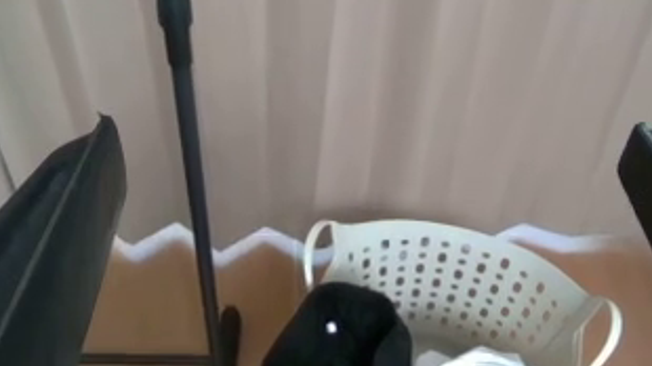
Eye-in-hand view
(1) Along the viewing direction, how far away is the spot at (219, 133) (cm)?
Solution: 128.8 centimetres.
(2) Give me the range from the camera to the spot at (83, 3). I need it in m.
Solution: 1.101 metres.
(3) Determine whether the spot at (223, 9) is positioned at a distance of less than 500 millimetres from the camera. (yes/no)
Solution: No.
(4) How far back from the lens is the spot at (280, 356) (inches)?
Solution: 36.9 inches.
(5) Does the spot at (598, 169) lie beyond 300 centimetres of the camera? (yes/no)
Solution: No.
